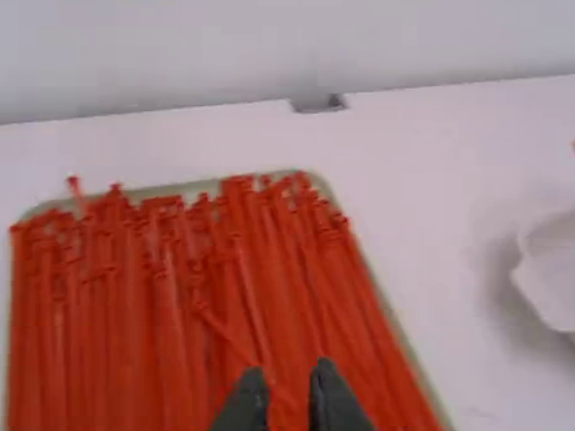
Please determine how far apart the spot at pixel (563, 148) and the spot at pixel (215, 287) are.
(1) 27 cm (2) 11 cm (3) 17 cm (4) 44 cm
4
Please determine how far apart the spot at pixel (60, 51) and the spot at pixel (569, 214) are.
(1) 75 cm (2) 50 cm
2
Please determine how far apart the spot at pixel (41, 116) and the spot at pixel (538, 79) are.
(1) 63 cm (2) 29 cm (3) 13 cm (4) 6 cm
1
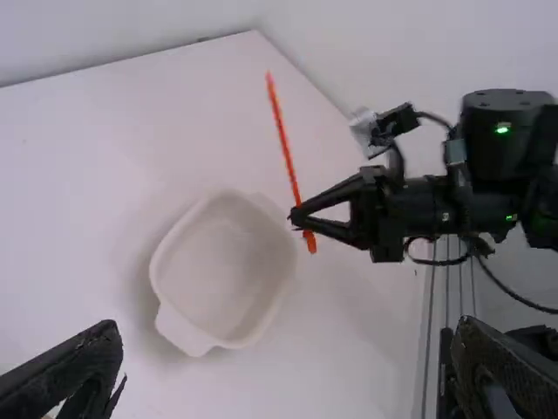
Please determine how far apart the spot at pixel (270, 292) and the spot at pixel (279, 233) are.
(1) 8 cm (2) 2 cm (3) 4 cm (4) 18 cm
1
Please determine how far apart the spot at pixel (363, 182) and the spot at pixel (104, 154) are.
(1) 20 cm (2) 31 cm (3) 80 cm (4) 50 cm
2
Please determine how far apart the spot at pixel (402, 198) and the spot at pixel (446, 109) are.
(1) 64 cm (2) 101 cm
1
